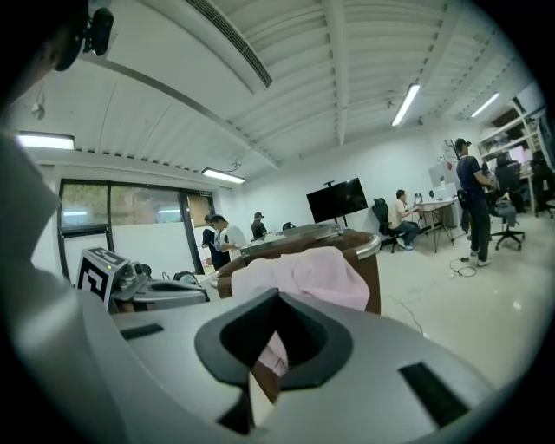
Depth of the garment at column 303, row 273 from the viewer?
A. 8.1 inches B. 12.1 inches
A
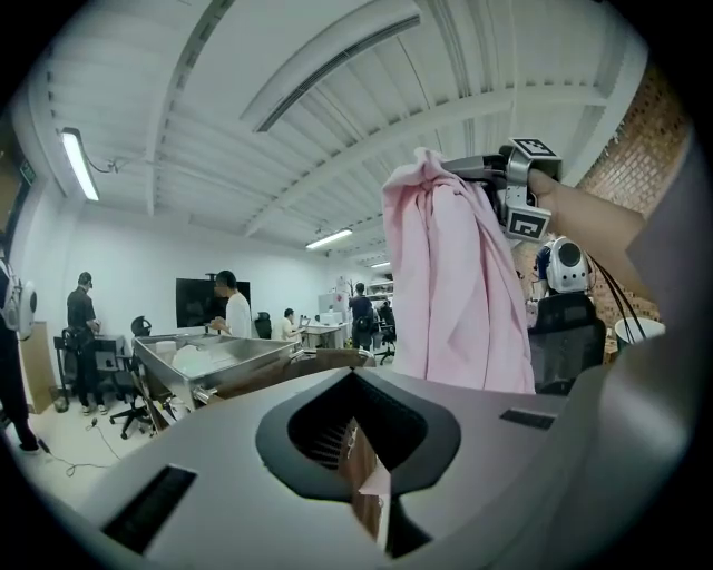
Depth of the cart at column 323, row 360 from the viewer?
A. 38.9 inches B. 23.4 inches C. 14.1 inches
B
